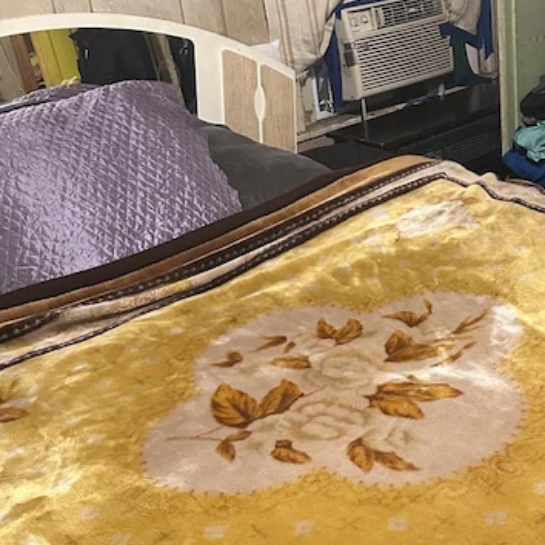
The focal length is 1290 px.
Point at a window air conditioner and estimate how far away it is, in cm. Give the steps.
Pixel: (391, 43)
Edges: (341, 65), (447, 19)
Span in pixels = sqrt((447 - 341)^2 + (65 - 19)^2) = 116 px
Real span ≈ 43.0 cm
Depth = focal length * real span / span in pixels = 1290 * 43.0 / 116 = 478.2 cm
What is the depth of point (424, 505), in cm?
240.4
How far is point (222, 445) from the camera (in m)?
2.577
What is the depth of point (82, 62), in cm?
389.3
